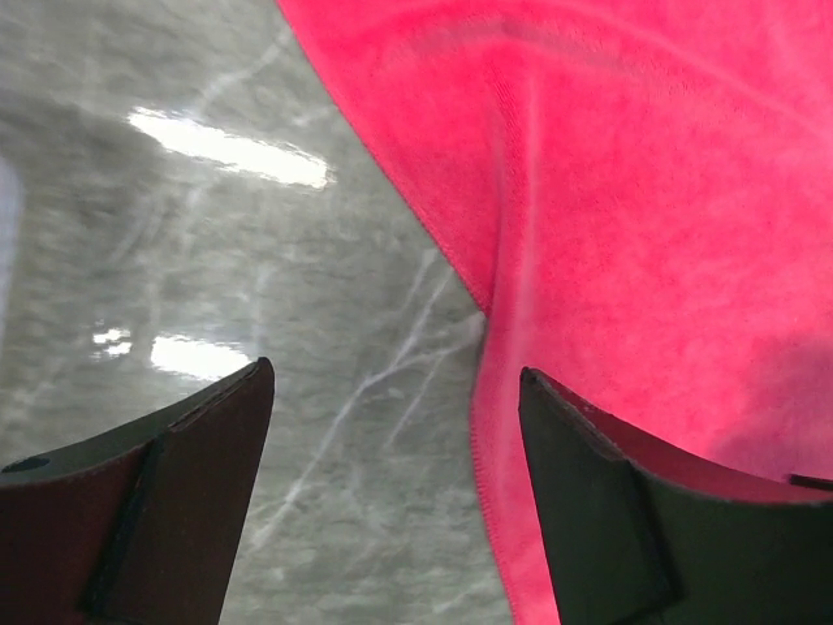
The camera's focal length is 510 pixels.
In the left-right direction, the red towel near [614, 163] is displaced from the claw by 11.0cm right.
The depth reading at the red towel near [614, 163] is 27.0cm.
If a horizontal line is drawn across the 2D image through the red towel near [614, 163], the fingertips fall below it.
